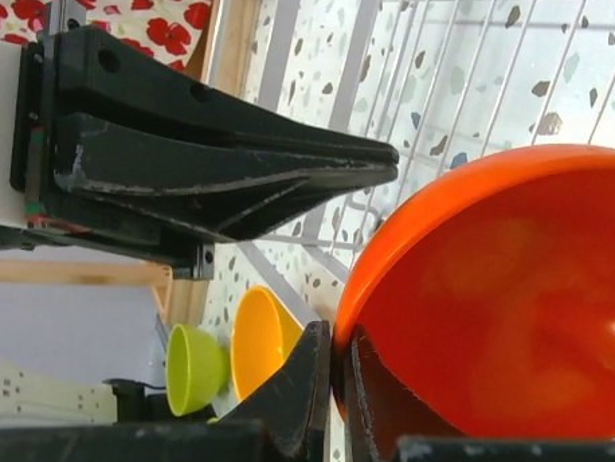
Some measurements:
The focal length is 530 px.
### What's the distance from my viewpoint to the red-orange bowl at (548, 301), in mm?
Roughly 171 mm.

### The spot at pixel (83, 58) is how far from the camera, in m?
0.167 m from the camera.

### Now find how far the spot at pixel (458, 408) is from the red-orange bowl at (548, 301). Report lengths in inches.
The distance is about 1.9 in.

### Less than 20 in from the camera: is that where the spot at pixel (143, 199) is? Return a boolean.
True

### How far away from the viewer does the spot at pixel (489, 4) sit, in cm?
I'd say 31.7 cm.

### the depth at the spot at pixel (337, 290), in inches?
17.3 in.

